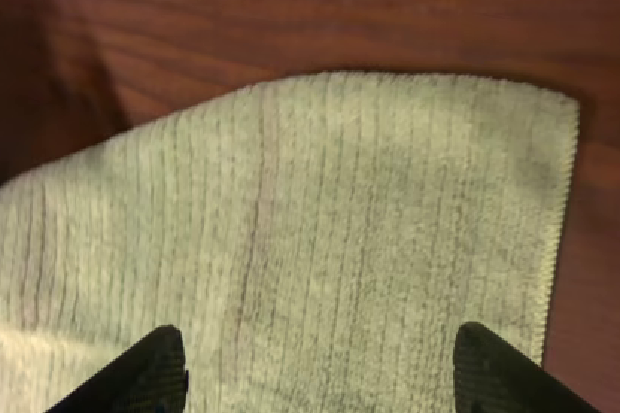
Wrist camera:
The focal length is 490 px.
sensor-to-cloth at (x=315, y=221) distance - 21 centimetres
